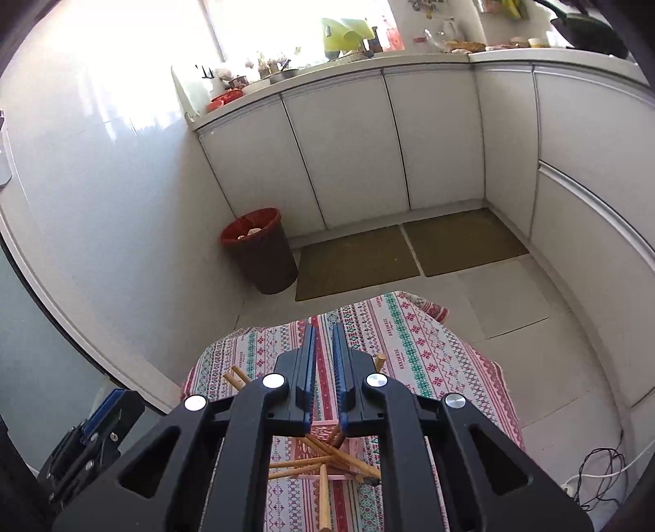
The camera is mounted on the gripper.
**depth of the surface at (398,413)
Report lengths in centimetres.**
about 6.4 centimetres

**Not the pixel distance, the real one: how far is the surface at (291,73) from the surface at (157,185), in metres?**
about 0.893 metres

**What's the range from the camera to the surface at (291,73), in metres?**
about 0.991 metres

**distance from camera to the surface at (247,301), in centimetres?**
about 106.3 centimetres

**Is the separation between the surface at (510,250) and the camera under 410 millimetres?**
no

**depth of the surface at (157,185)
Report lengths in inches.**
about 25.1 inches

